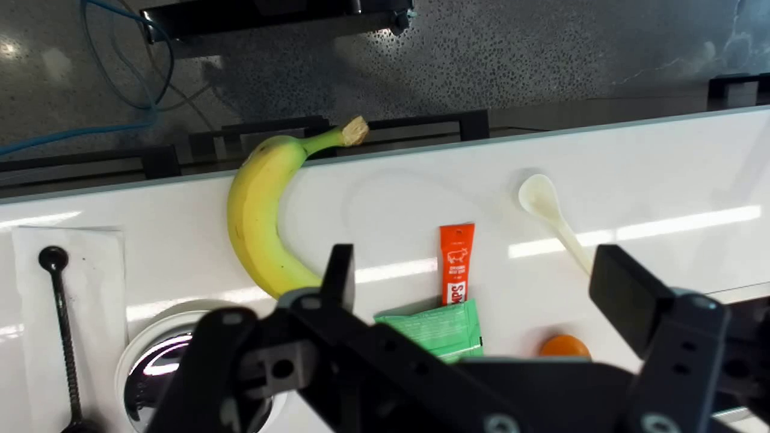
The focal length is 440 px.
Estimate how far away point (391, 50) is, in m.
1.202
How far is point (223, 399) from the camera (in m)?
0.083
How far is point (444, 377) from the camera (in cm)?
8.2
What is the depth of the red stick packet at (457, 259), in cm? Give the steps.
Actual size ≈ 7.7 cm
Endpoints: (457, 224), (459, 302)
Apparent size = √((459 − 457)² + (302 − 224)²) = 78 px
Distance from the camera = focal length × actual size ÷ apparent size = 440 × 7.7 ÷ 78 = 43.4 cm
